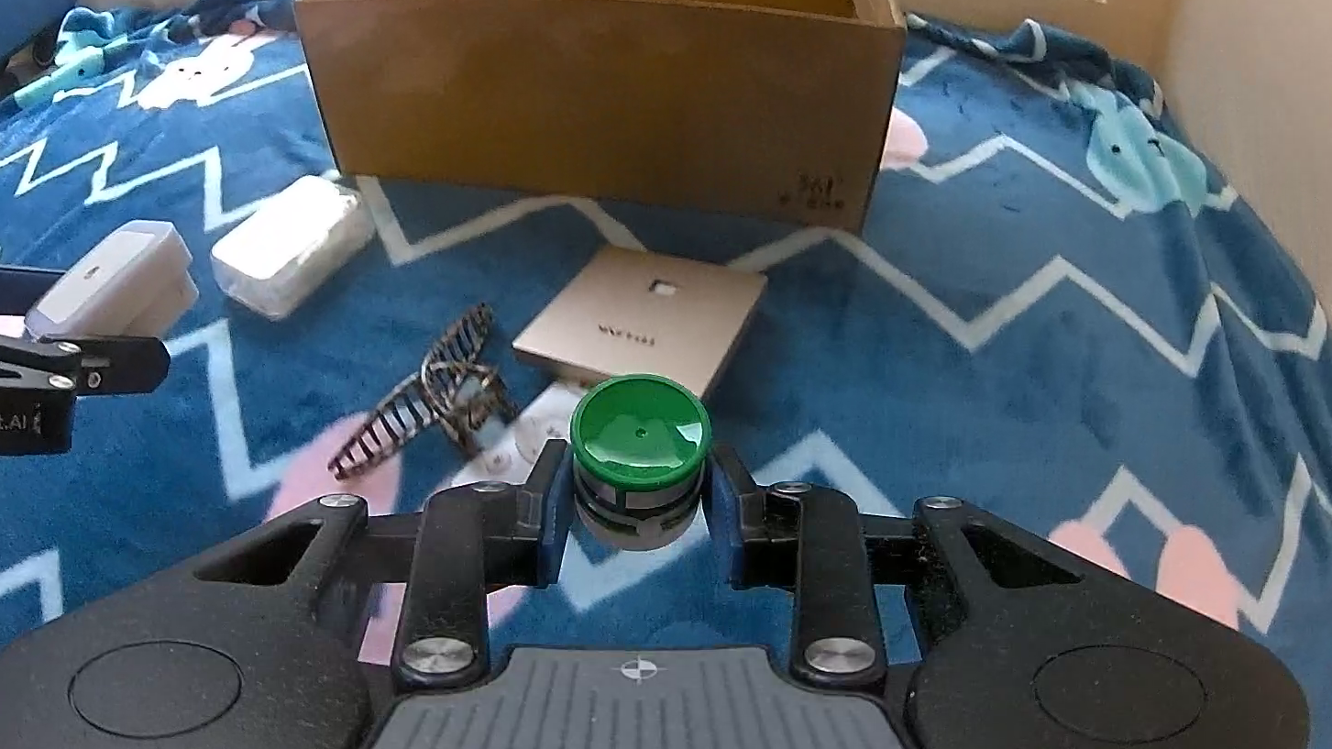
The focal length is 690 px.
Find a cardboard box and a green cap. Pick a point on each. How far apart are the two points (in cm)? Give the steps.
Cardboard box: pixel (667, 55), depth ~ 32.8 cm
Green cap: pixel (637, 431), depth ~ 13.2 cm
Gap across the image ~ 14.6 cm
Depth gap = 32.8 - 13.2 = 19.6 cm
Straight-line distance = sqrt(gap across the image**2 + depth gap**2) = sqrt(14.6**2 + 19.6**2) = 24.4 cm
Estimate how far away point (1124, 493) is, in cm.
24.7
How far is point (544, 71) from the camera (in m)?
0.35
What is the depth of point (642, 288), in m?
0.32
